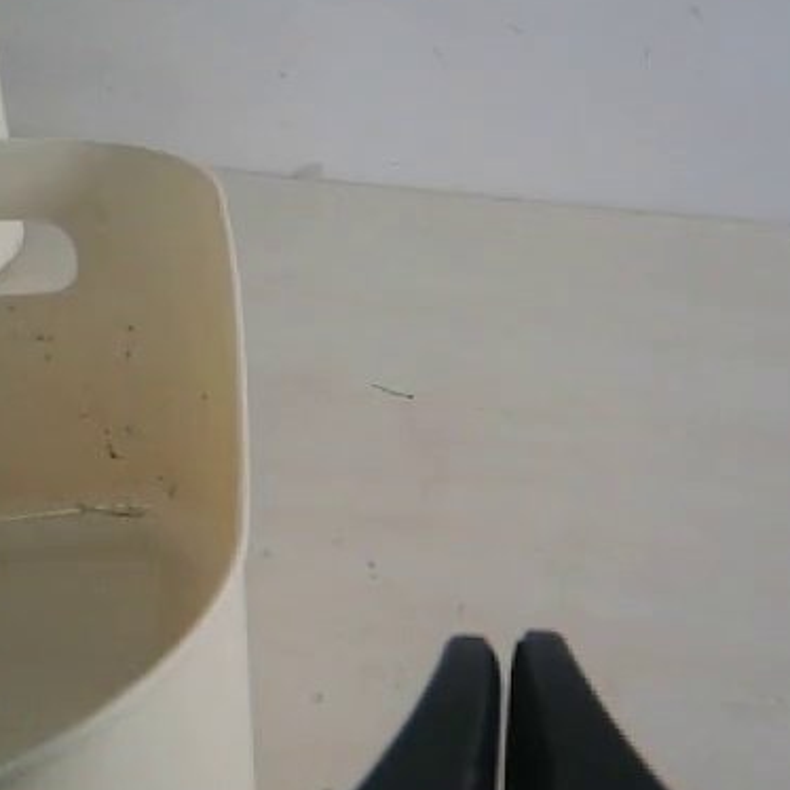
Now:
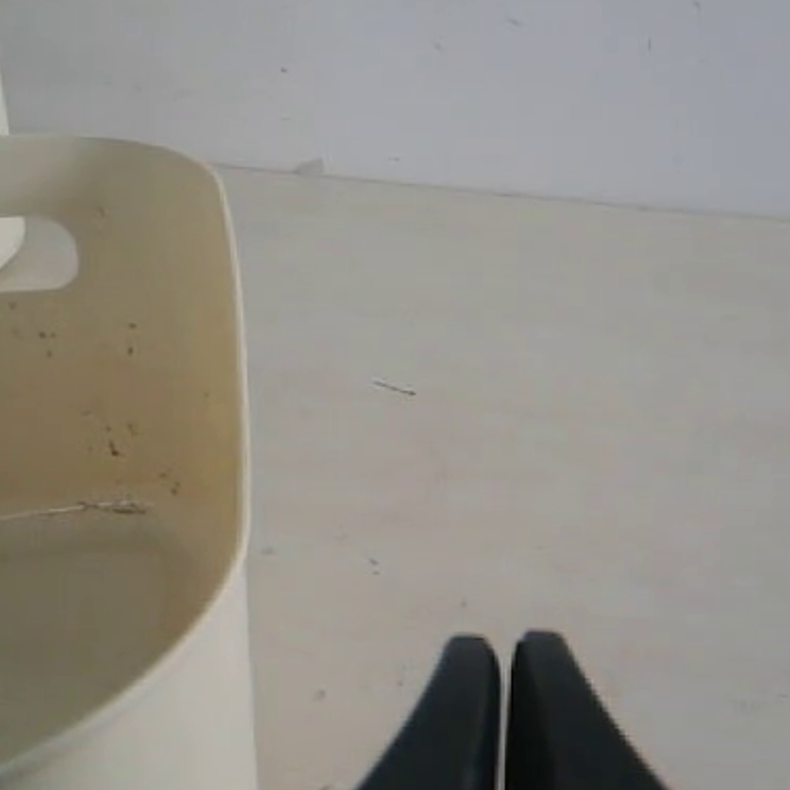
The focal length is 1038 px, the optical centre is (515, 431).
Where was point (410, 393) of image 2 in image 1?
[408, 397]
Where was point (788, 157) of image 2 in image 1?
[785, 162]
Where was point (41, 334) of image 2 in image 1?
[39, 337]
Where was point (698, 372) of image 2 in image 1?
[695, 376]
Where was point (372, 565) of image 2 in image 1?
[370, 567]
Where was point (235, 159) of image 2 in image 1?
[233, 163]
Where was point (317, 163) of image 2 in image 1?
[316, 167]
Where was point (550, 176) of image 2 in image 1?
[548, 180]
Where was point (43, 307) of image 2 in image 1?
[41, 310]
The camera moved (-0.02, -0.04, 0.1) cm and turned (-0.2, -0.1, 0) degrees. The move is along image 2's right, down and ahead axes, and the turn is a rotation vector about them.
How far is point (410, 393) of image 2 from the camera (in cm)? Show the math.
Same point in image 1: (408, 397)
Lens distortion: small
Corrected for the turn = (408, 397) rotated by (0.2, 0.1, 0) degrees = (410, 393)
Shift in x = 410 − 410 = 0 px, too small to triangulate
Depth by eye ≈ 48.4 cm
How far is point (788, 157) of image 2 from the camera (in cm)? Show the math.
Same point in image 1: (785, 162)
Lens distortion: small
Corrected for the turn = (785, 162) rotated by (0.2, 0.1, 0) degrees = (787, 158)
Shift in x = 787 − 788 = -1 px, too small to triangulate
Depth by eye ≈ 61.0 cm
